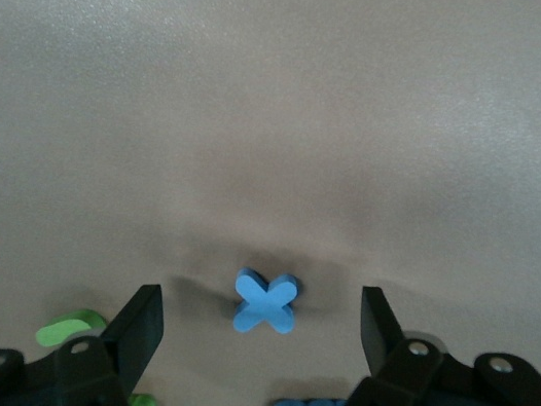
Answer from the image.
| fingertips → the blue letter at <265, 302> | 11 millimeters |
